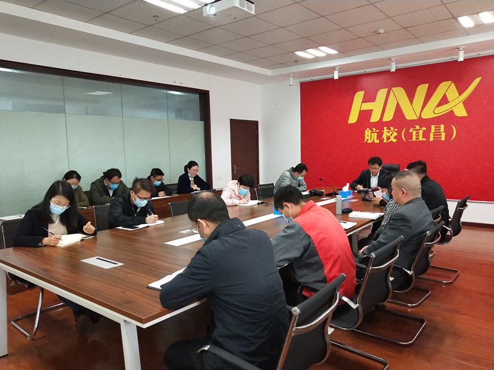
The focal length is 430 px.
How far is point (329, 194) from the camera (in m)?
5.440
